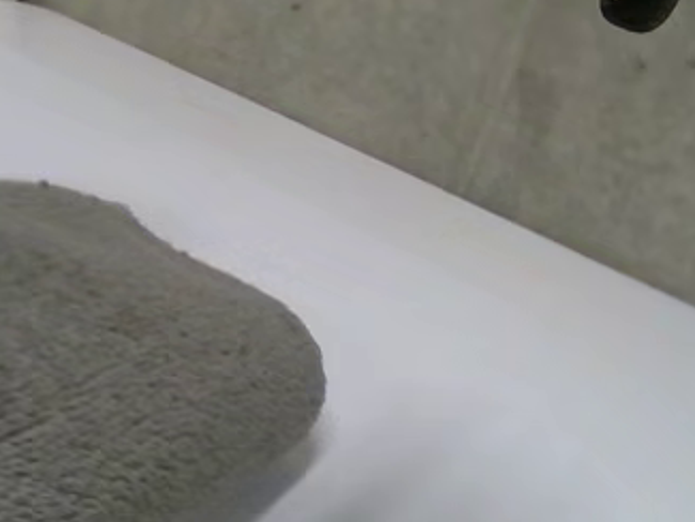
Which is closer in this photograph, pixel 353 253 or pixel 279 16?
pixel 353 253

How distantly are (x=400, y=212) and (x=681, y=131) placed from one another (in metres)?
0.22

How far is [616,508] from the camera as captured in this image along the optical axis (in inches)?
17.03

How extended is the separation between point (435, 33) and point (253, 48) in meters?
0.19

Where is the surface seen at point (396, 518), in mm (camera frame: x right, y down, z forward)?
(21, 113, 381)

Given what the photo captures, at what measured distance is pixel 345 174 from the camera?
0.71 meters

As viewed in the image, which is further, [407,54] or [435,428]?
[407,54]

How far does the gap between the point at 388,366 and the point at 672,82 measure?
32.6 centimetres

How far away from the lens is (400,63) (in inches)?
28.83

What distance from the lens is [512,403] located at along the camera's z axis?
0.48 meters

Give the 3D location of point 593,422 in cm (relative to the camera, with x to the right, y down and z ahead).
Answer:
(13.8, 9.0, 49.0)

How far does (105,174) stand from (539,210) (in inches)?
13.73

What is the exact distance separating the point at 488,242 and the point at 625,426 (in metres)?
0.21

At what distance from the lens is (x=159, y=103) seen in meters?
0.75

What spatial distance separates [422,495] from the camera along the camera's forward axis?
0.40 metres

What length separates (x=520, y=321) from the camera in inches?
22.44

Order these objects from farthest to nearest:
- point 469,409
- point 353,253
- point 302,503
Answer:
point 353,253 > point 469,409 > point 302,503

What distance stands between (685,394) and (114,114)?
48.3 centimetres

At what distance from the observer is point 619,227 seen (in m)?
0.67

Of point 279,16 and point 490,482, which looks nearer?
point 490,482

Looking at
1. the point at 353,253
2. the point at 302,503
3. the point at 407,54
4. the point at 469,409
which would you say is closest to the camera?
the point at 302,503

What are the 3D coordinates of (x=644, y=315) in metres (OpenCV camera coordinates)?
(0.213, 0.038, 0.623)

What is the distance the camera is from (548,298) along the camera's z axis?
60.8cm
